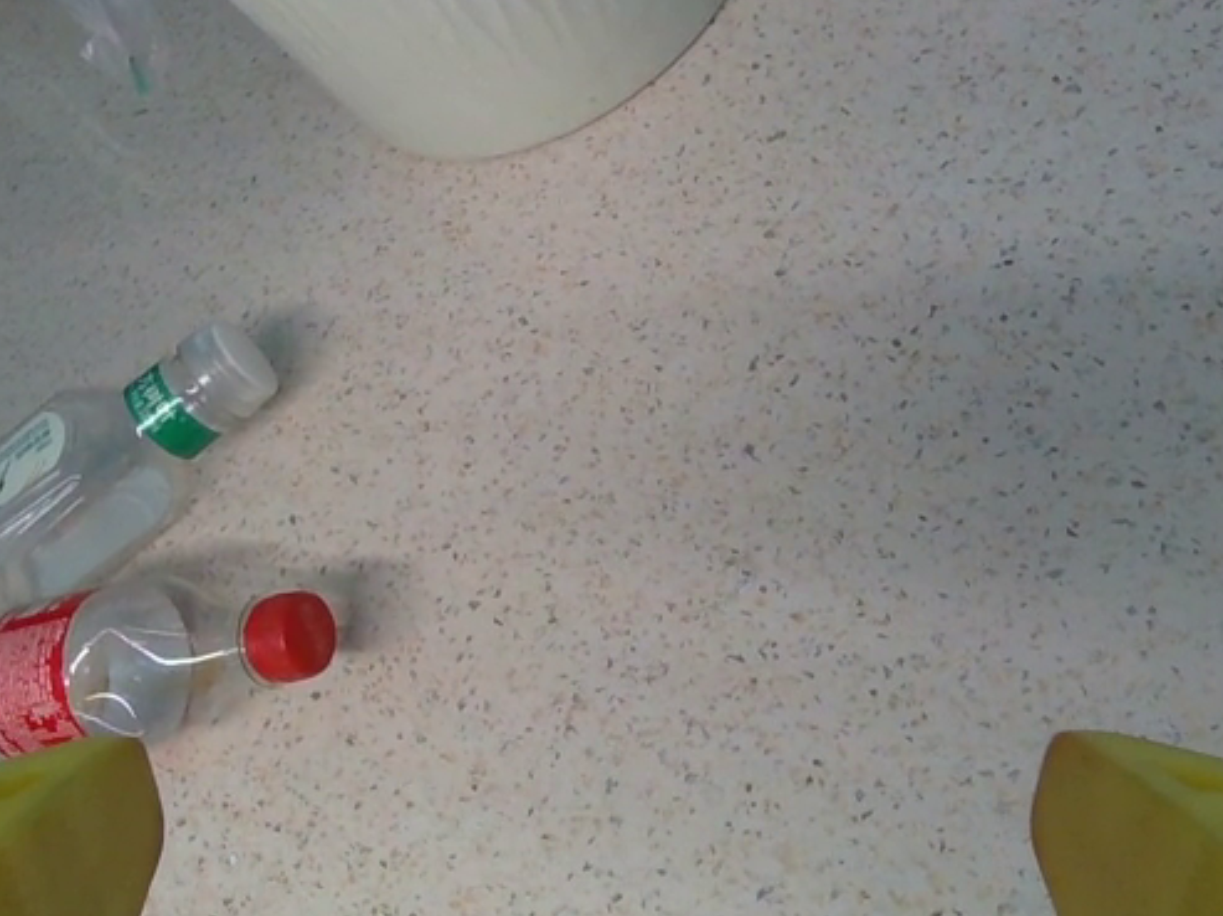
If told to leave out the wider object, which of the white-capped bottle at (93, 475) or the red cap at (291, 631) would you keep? the red cap
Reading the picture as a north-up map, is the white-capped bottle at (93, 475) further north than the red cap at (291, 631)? yes
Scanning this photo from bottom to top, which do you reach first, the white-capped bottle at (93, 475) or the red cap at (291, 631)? the red cap
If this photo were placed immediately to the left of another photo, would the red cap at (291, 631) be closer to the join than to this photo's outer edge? no
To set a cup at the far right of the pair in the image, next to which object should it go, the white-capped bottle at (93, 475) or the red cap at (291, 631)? the red cap
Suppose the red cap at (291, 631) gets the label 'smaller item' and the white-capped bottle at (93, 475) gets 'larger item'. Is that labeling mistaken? no
